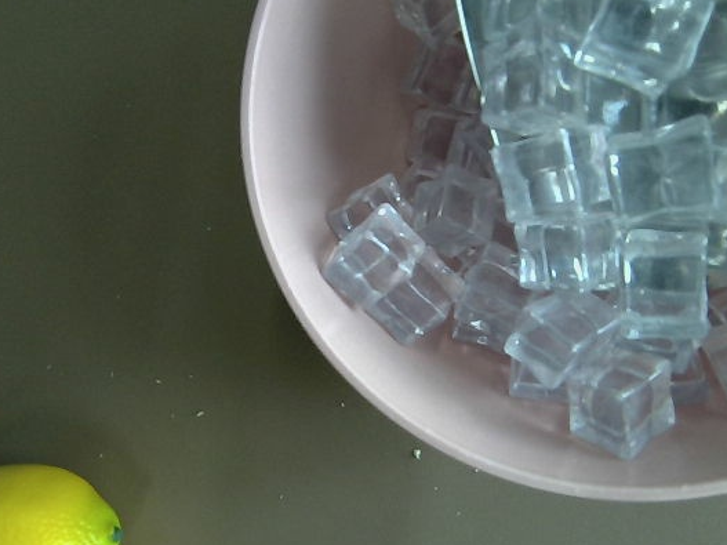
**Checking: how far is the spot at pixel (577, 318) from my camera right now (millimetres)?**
~183 millimetres.

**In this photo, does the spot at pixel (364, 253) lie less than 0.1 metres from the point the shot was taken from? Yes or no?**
No.

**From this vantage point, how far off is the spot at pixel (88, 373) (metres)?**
~0.294 metres.

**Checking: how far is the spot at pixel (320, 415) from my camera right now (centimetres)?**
~27.9 centimetres.

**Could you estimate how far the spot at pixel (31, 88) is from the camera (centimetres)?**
~29.2 centimetres.

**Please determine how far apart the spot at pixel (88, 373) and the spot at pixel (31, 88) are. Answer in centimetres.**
~13.5 centimetres.

